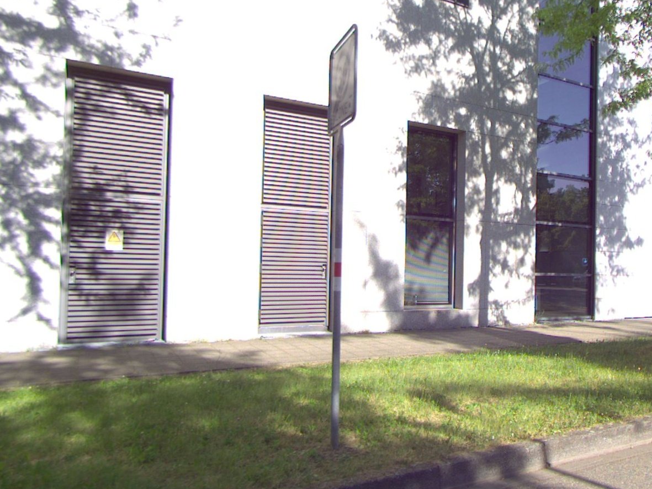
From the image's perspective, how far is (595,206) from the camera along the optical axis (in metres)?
13.3

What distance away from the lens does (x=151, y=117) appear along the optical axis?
9.65 metres

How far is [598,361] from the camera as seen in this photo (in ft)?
23.0

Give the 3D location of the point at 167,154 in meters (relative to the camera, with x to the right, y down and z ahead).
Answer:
(-2.55, -1.41, 9.47)

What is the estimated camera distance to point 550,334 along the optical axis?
10247 mm

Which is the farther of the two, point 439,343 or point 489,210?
point 489,210

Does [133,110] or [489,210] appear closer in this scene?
[133,110]

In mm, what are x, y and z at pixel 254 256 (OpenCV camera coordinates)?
(-1228, 203, 10013)

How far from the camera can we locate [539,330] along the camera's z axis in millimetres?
10802

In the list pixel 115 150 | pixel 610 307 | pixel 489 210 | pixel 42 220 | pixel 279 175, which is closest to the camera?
pixel 42 220

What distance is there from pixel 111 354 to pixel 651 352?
7.84 metres

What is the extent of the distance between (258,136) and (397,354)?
15.3 ft

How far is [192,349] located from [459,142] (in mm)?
6966

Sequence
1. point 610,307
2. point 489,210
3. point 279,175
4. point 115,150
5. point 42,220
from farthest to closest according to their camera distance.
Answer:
point 610,307 → point 489,210 → point 279,175 → point 115,150 → point 42,220

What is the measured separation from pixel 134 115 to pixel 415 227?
1096 inches

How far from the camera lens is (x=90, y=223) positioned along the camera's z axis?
9.31 m

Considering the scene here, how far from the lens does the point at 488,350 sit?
862cm

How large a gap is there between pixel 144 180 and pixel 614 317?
11592 millimetres

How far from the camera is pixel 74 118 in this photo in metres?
9.25

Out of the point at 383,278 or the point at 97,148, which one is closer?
the point at 97,148

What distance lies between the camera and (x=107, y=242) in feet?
30.7

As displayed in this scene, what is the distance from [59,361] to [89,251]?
193 centimetres

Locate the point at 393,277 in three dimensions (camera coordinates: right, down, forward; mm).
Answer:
(1403, 645, 11015)
